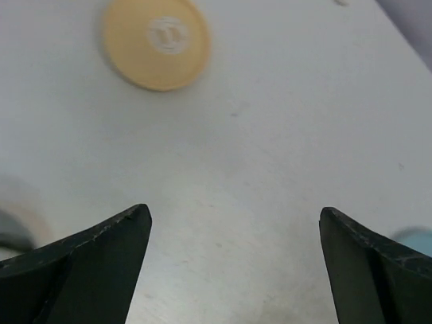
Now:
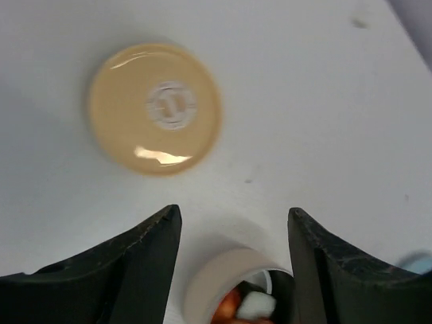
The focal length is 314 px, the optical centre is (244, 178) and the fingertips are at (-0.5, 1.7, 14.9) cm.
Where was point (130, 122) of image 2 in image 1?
[129, 43]
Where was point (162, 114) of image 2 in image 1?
[159, 40]
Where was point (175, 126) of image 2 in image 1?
[169, 52]
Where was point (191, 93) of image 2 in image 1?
[185, 28]
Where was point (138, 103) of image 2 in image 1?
[141, 29]
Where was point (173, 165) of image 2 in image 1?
[163, 84]
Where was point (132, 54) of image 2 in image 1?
out of view
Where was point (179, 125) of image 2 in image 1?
[172, 51]
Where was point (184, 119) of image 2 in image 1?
[177, 47]
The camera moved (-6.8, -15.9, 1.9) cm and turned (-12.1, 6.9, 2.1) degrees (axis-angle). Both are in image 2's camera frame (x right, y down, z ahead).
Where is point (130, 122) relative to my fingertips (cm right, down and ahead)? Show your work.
In image 1: (129, 43)
Lens distortion: small
Corrected for the turn = (129, 43) rotated by (12.1, -6.9, -2.1) degrees = (58, -50)
Shift in y = -50 - 122 = -172 px
Pixels from centre = -50 - 178 = -228 px
Depth = (focal length * move down - pixels from centre * move ahead) / shift = (314 * (-15.9) - (-228) * 1.9) / (-172) = (-4992.6 - (-433.2)) / (-172) = -4559.4 / (-172) = 26.5 cm
Right of the camera = (x - centre x) * depth / focal length = (130 - 244) * 26.5 / 314 = -9.6 cm
Down from the camera = (y - centre y) * depth / focal length = (122 - 178) * 26.5 / 314 = -4.7 cm
Offset = (right, down, depth) - fingertips = (-9.6, -4.7, 26.5) - (-0.5, 1.7, 14.9) = (-9.1, -6.4, 11.6) cm
Would closing now pinch that exact spot? no
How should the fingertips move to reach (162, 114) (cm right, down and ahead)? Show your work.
In image 1: (159, 40)
Lens distortion: small
Corrected for the turn = (159, 40) rotated by (12.1, -6.9, -2.1) degrees = (95, -53)
Shift in y = -53 - 114 = -167 px
Pixels from centre = -53 - 178 = -231 px
Depth = (focal length * move down - pixels from centre * move ahead) / shift = (314 * (-15.9) - (-231) * 1.9) / (-167) = (-4992.6 - (-438.9)) / (-167) = -4553.7 / (-167) = 27.3 cm
Right of the camera = (x - centre x) * depth / focal length = (162 - 244) * 27.3 / 314 = -7.1 cm
Down from the camera = (y - centre y) * depth / focal length = (114 - 178) * 27.3 / 314 = -5.6 cm
Offset = (right, down, depth) - fingertips = (-7.1, -5.6, 27.3) - (-0.5, 1.7, 14.9) = (-6.6, -7.3, 12.4) cm
Would closing now pinch that exact spot? no
